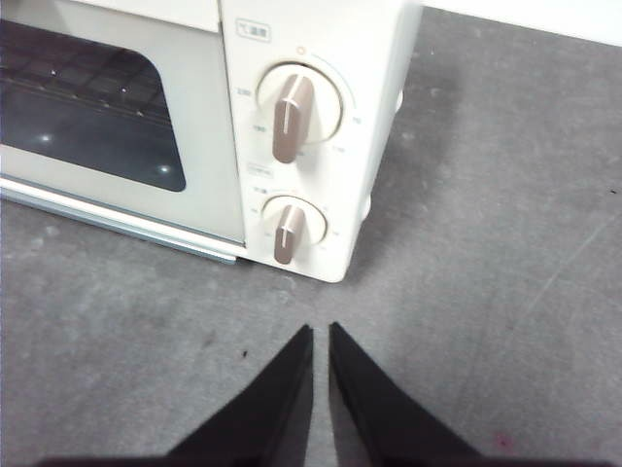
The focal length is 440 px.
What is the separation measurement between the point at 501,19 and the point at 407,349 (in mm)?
504

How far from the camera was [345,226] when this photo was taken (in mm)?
232

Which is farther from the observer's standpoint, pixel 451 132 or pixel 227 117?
pixel 451 132

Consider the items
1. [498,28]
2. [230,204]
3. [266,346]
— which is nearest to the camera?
[230,204]

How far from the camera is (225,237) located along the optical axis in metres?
0.281

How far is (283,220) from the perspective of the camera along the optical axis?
222 mm

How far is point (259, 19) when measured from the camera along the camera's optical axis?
0.518 ft

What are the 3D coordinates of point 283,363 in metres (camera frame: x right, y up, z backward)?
(-0.008, -0.029, -0.096)

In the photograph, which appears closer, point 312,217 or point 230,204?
point 312,217

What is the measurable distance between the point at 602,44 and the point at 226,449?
69.0cm

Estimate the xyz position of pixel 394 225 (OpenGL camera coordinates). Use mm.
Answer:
(60, 6, -349)

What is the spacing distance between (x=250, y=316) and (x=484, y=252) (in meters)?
0.184

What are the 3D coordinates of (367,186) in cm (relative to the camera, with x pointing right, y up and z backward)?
(2.5, 2.3, -22.1)

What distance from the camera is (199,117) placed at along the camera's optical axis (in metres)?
0.207

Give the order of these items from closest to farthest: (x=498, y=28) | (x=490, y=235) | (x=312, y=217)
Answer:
(x=312, y=217) < (x=490, y=235) < (x=498, y=28)

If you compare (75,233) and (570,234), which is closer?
(75,233)

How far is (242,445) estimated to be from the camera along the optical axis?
6.8cm

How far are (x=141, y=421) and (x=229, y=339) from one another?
0.215ft

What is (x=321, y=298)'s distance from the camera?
0.991 feet

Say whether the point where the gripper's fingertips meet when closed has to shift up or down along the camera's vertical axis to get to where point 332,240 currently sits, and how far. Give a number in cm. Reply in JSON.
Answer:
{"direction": "up", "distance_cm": 2.5}

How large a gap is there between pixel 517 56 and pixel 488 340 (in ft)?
1.285

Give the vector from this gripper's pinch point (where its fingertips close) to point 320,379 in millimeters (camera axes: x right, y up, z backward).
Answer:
(0, -60, -143)

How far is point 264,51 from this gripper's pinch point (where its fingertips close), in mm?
109

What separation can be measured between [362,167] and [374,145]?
12mm

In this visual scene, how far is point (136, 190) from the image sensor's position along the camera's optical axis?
0.883ft

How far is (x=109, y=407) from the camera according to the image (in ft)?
0.811

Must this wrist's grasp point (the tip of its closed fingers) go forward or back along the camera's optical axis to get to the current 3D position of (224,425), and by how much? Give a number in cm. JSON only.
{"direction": "back", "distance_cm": 5.0}
